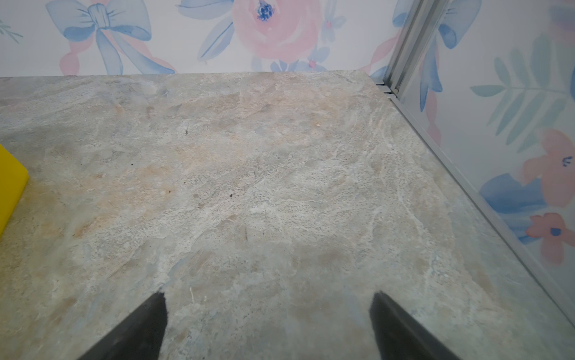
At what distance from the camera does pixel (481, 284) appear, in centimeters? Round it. 19 cm.
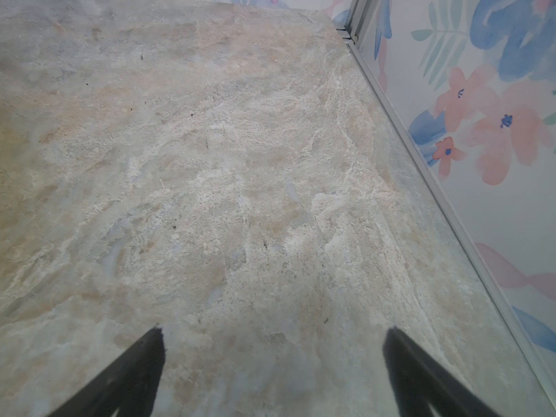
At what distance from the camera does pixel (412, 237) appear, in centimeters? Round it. 23 cm.
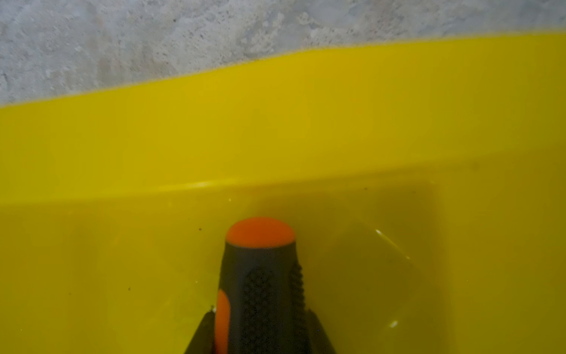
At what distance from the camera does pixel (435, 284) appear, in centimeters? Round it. 9 cm.
